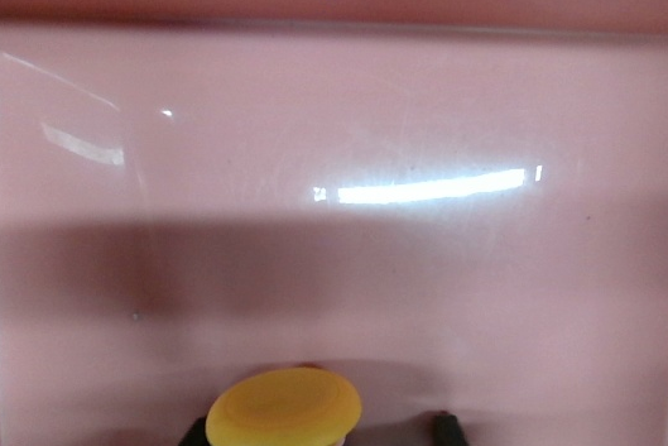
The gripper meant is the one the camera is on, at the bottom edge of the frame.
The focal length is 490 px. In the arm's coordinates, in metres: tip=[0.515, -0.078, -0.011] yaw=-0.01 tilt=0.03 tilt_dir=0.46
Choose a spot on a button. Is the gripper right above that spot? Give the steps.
Button: at (283, 416)
Going straight down, the gripper lands at: (326, 435)
Offset right in the image ≈ -0.009 m
Offset up in the image ≈ 0.023 m
Image right, in the arm's axes = (cos(yaw), sin(yaw)) = (cos(-0.01), sin(-0.01)) = (1.000, -0.010)
Image up, in the arm's axes = (-sin(yaw), cos(yaw)) = (0.010, 1.000)
Move = offset right · image right + offset up · image up = -0.009 · (1.000, -0.010) + 0.023 · (0.010, 1.000) = (-0.009, 0.023) m
Goal = tip + move = (0.515, -0.078) + (-0.009, 0.023) = (0.506, -0.055) m
Length of the move = √((-0.009)² + 0.023²) = 0.025 m
Lined up (within 0.02 m)? 0.025 ≥ 0.02, so no
